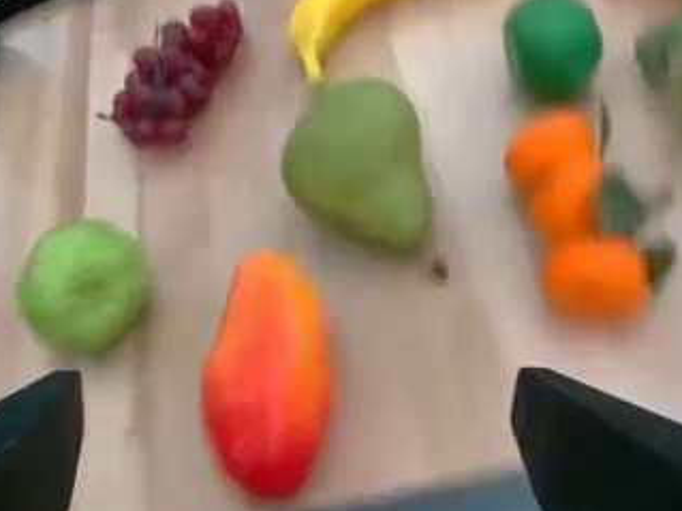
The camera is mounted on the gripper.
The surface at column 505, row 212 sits 39.3 cm from the camera.
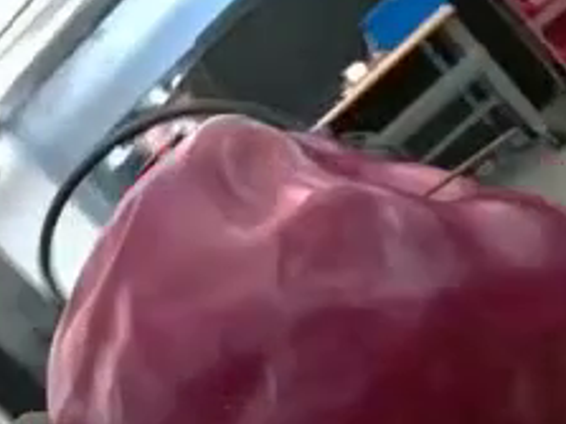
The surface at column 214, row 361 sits 7.9 cm from the camera.
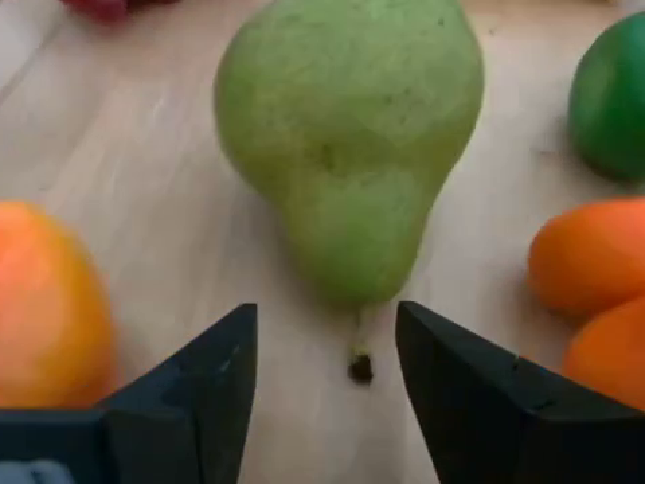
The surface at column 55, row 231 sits 9.9 cm from the camera.
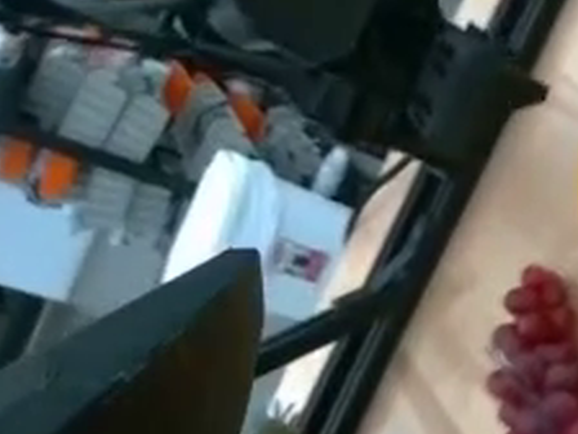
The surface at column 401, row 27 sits 43.5 cm from the camera.
